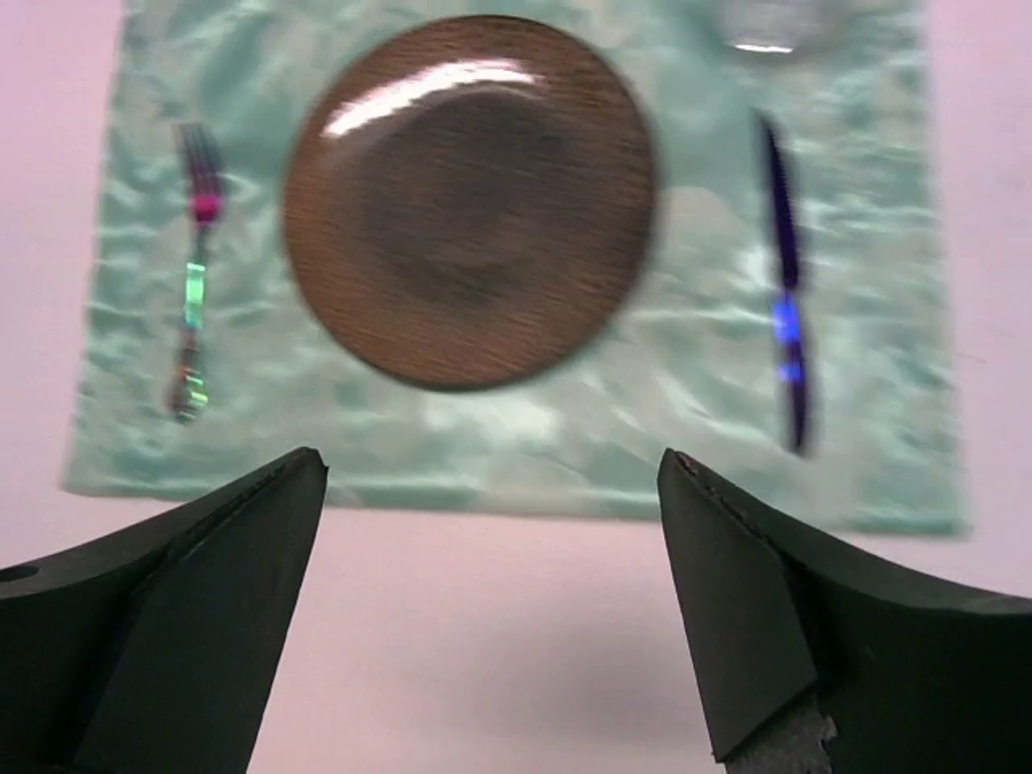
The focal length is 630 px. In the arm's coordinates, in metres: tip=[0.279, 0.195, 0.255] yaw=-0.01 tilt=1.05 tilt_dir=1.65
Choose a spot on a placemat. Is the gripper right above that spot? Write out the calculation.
Placemat: pixel (568, 442)
Going straight down, the gripper lands at: (567, 486)
Gap right in the image ≈ 0.001 m
Gap up in the image ≈ 0.026 m
Image right, in the arm's axes = (cos(yaw), sin(yaw)) = (cos(-0.01), sin(-0.01)) = (1.000, -0.010)
Image up, in the arm's axes = (-sin(yaw), cos(yaw)) = (0.010, 1.000)
Move = gap right × image right + gap up × image up = 0.001 × (1.000, -0.010) + 0.026 × (0.010, 1.000) = (0.001, 0.026) m
Target = tip + move = (0.279, 0.195) + (0.001, 0.026) = (0.280, 0.221) m
Length of the move = √(0.001² + 0.026²) = 0.026 m
Lined up (within 0.02 m)? 0.026 ≥ 0.02, so no
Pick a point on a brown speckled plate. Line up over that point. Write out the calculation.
Brown speckled plate: pixel (471, 192)
Going straight down, the gripper lands at: (567, 486)
Gap right in the image ≈ -0.061 m
Gap up in the image ≈ 0.188 m
Image right, in the arm's axes = (cos(yaw), sin(yaw)) = (cos(-0.01), sin(-0.01)) = (1.000, -0.010)
Image up, in the arm's axes = (-sin(yaw), cos(yaw)) = (0.010, 1.000)
Move = gap right × image right + gap up × image up = -0.061 × (1.000, -0.010) + 0.188 × (0.010, 1.000) = (-0.059, 0.189) m
Target = tip + move = (0.279, 0.195) + (-0.059, 0.189) = (0.220, 0.384) m
Length of the move = √((-0.059)² + 0.189²) = 0.198 m
Already lined up (within 0.02 m)? 0.198 ≥ 0.02, so no
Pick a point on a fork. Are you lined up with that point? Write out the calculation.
Fork: pixel (187, 395)
Going straight down, the gripper lands at: (567, 486)
Gap right in the image ≈ -0.257 m
Gap up in the image ≈ 0.058 m
Image right, in the arm's axes = (cos(yaw), sin(yaw)) = (cos(-0.01), sin(-0.01)) = (1.000, -0.010)
Image up, in the arm's axes = (-sin(yaw), cos(yaw)) = (0.010, 1.000)
Move = gap right × image right + gap up × image up = -0.257 × (1.000, -0.010) + 0.058 × (0.010, 1.000) = (-0.256, 0.061) m
Target = tip + move = (0.279, 0.195) + (-0.256, 0.061) = (0.023, 0.256) m
Length of the move = √((-0.256)² + 0.061²) = 0.263 m
Lined up (within 0.02 m)? 0.263 ≥ 0.02, so no
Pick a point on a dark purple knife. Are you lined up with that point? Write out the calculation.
Dark purple knife: pixel (790, 331)
Going straight down, the gripper lands at: (567, 486)
Gap right in the image ≈ 0.133 m
Gap up in the image ≈ 0.092 m
Image right, in the arm's axes = (cos(yaw), sin(yaw)) = (cos(-0.01), sin(-0.01)) = (1.000, -0.010)
Image up, in the arm's axes = (-sin(yaw), cos(yaw)) = (0.010, 1.000)
Move = gap right × image right + gap up × image up = 0.133 × (1.000, -0.010) + 0.092 × (0.010, 1.000) = (0.134, 0.091) m
Target = tip + move = (0.279, 0.195) + (0.134, 0.091) = (0.413, 0.286) m
Length of the move = √(0.134² + 0.091²) = 0.162 m
Lined up (within 0.02 m)? 0.162 ≥ 0.02, so no
